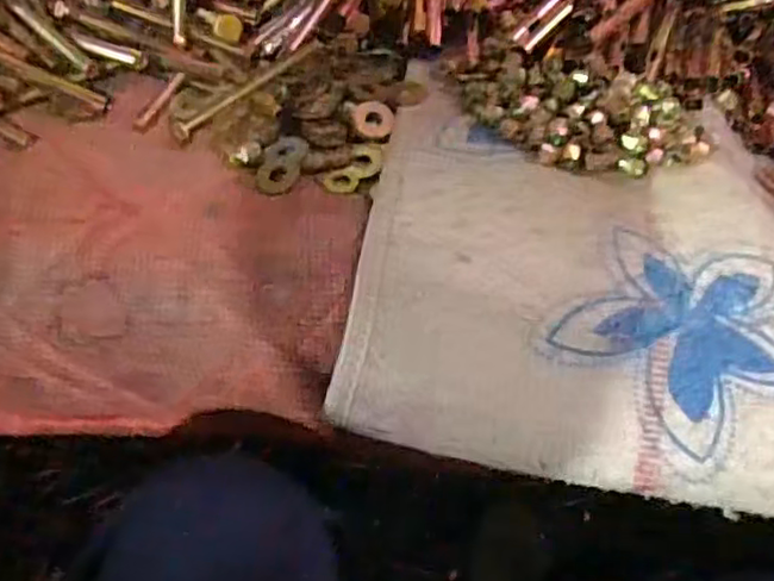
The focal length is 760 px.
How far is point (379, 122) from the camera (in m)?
0.461
